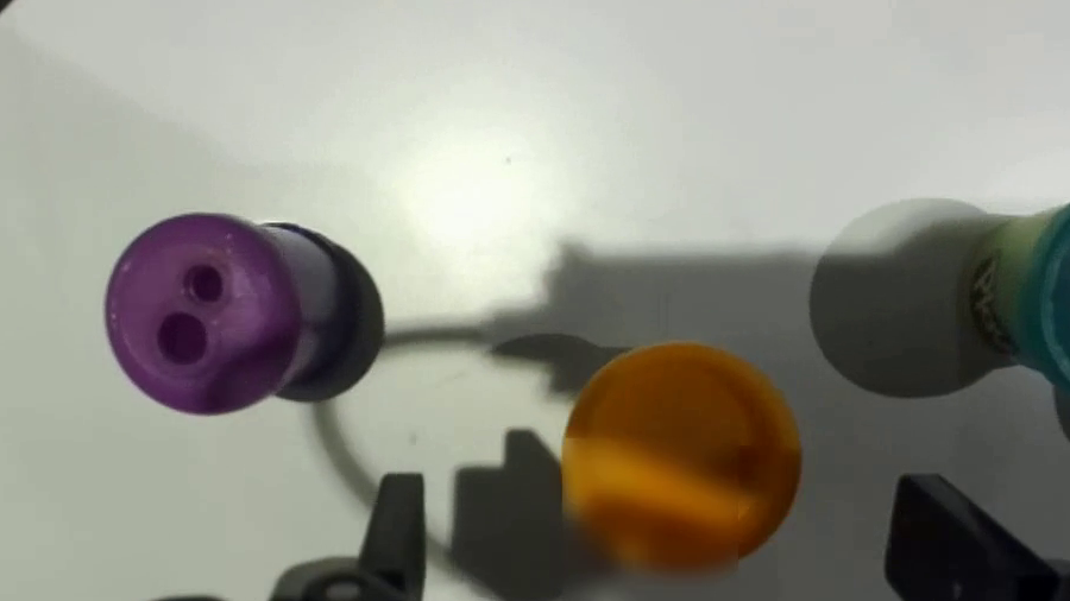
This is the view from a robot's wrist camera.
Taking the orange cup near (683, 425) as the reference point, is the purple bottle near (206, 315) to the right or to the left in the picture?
left
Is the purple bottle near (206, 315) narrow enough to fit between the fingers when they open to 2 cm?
no
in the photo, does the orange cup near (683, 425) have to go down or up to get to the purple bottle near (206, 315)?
up
